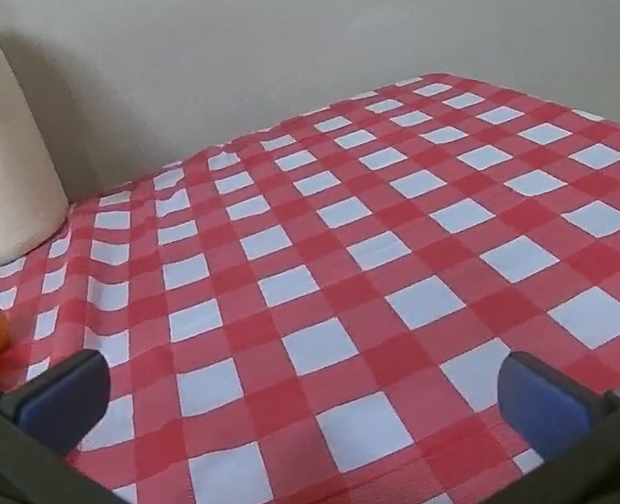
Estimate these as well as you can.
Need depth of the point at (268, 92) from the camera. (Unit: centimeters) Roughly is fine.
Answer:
roughly 64 cm
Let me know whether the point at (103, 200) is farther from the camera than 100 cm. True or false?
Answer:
false
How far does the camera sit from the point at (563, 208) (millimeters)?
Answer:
roughly 326 mm
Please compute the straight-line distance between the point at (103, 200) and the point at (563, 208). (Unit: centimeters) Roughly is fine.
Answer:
roughly 41 cm
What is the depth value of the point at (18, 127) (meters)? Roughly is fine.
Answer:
roughly 0.47 m
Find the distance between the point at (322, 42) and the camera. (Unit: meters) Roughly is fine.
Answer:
roughly 0.63 m
